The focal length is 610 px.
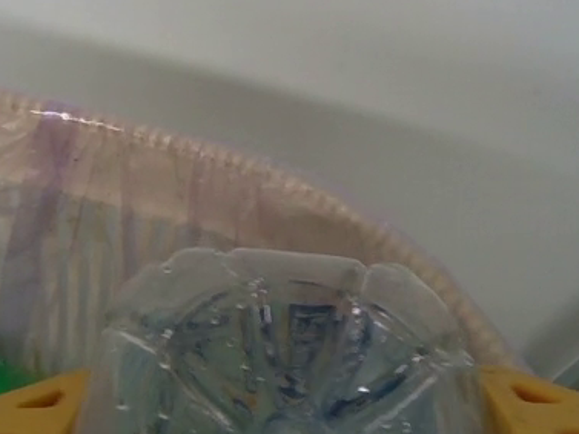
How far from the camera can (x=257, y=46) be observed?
272 mm

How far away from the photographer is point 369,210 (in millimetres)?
353

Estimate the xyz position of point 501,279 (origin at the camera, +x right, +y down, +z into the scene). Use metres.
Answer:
(0.137, 0.041, 0.397)

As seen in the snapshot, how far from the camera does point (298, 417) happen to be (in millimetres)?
79

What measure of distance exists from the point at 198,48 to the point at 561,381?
337 millimetres

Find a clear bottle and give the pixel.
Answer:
[281,413]

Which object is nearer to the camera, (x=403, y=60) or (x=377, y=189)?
(x=403, y=60)

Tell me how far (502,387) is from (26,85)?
28.2 cm

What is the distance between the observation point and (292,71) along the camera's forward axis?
0.922 ft

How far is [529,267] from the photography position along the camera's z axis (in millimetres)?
383

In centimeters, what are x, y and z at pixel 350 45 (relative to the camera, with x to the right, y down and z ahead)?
(2.8, -7.7, 26.8)

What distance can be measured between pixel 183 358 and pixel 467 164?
0.872 feet

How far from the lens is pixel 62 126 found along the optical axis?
4.83 inches

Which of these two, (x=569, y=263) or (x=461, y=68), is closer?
(x=461, y=68)

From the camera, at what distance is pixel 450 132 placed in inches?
11.95

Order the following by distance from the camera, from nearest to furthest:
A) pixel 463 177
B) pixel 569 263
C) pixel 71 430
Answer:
pixel 71 430 → pixel 463 177 → pixel 569 263

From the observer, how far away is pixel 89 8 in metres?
0.262
